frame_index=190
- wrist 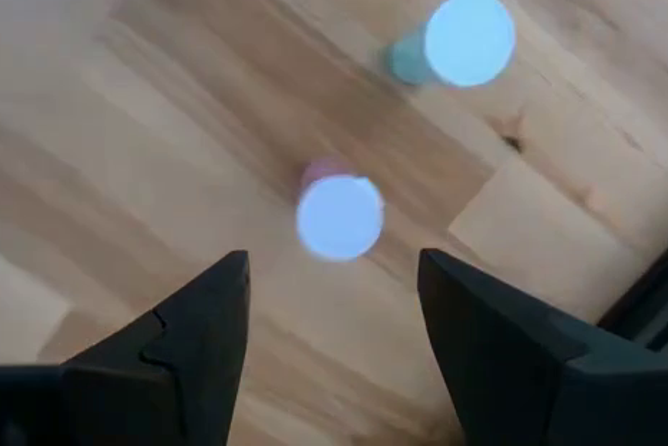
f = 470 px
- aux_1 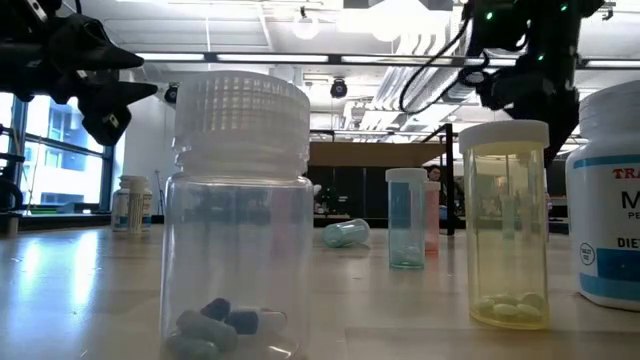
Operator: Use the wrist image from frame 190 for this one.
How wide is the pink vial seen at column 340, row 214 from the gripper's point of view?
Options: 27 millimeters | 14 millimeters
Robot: 27 millimeters
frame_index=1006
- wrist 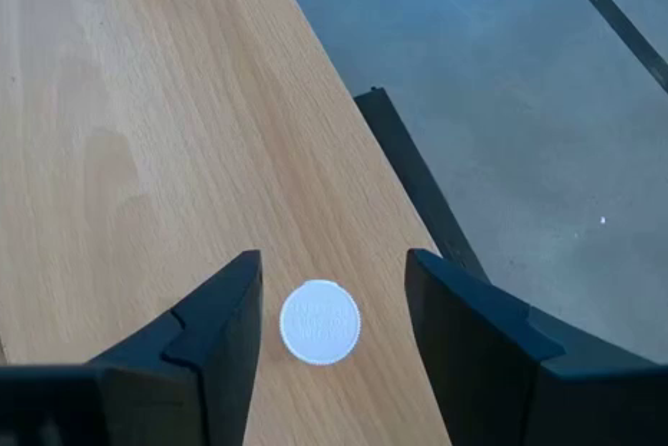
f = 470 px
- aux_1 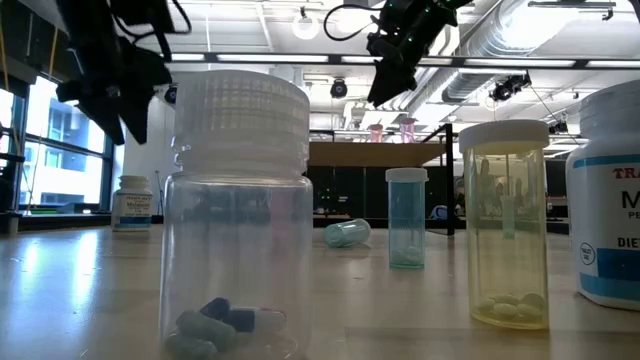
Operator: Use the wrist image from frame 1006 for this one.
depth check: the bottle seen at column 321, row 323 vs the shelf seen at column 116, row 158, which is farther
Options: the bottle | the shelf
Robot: the shelf
